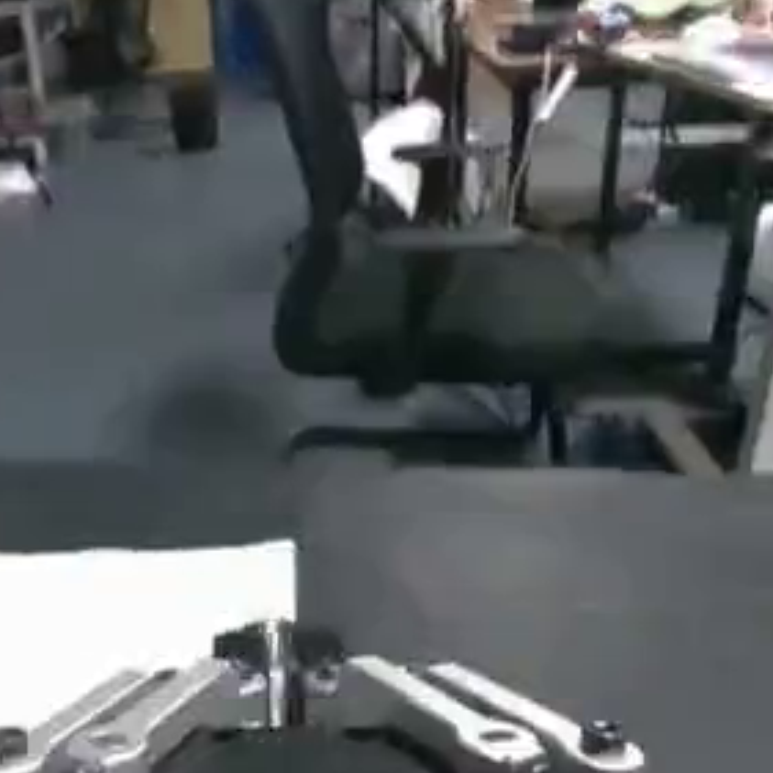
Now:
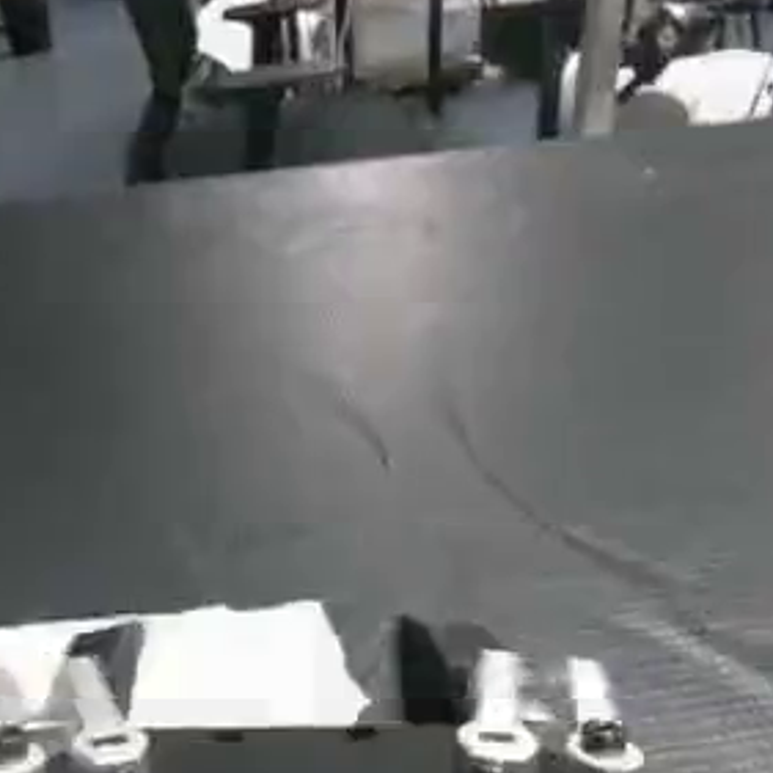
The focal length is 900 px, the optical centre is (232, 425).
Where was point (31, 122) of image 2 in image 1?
[187, 220]
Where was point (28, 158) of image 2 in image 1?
[180, 257]
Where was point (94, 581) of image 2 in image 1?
out of view
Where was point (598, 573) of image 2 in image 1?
out of view
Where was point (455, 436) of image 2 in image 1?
out of view
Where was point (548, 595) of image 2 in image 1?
out of view
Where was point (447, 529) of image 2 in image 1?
out of view
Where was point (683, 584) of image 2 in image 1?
out of view
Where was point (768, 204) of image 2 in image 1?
out of view
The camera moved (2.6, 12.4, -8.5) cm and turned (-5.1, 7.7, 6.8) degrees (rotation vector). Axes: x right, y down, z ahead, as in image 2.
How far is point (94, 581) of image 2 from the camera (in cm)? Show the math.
In image 1: out of view, so can't triangulate
Depth by eye ~ 26.2 cm
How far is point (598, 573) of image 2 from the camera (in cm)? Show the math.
In image 1: out of view, so can't triangulate
Depth by eye ~ 24.6 cm
